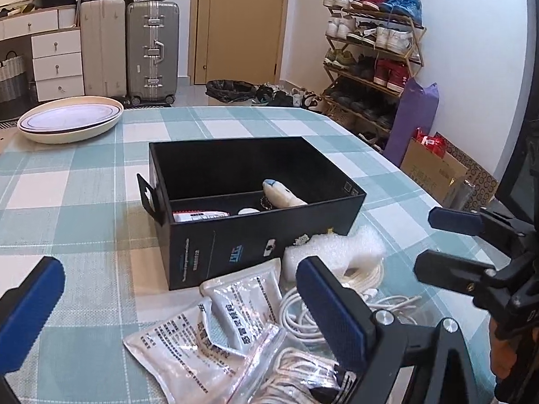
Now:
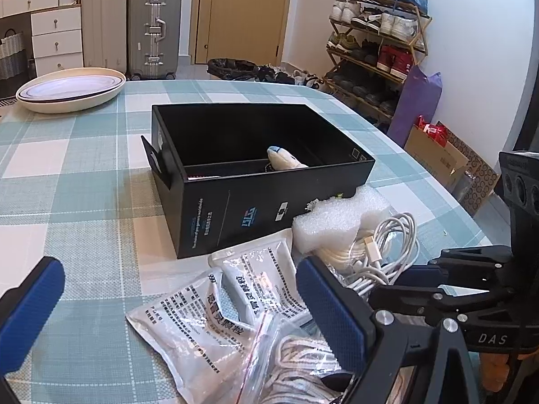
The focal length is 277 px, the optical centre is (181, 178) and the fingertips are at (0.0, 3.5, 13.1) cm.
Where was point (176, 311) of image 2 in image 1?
[169, 337]
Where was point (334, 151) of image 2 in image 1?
[327, 183]
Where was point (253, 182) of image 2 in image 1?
[239, 222]
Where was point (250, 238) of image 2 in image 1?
[240, 269]
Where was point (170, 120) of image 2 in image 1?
[164, 158]
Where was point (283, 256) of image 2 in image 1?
[271, 285]
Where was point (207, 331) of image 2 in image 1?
[197, 355]
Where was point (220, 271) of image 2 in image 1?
[209, 300]
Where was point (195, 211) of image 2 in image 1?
[183, 250]
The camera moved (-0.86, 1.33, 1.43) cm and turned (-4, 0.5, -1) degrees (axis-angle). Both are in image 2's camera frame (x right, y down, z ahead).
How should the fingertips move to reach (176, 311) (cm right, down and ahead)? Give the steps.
Match in image 1: (169, 337)
Lens distortion: too large to triangulate
Depth ≈ 15.8 cm
Right of the camera ≈ -0.3 cm
Down from the camera ≈ 8.3 cm
Offset = (right, down, depth) − fingertips = (-0.3, 8.3, 15.8) − (0.0, 3.5, 13.1) = (-0.3, 4.8, 2.7) cm
Between the fingers? no
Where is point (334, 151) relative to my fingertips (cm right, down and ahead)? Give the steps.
Match in image 1: (327, 183)
Lens distortion: too large to triangulate
Depth ≈ 24.9 cm
Right of the camera ≈ 15.4 cm
Down from the camera ≈ -2.7 cm
Offset = (right, down, depth) − fingertips = (15.4, -2.7, 24.9) − (0.0, 3.5, 13.1) = (15.4, -6.2, 11.8) cm
Between the fingers? no
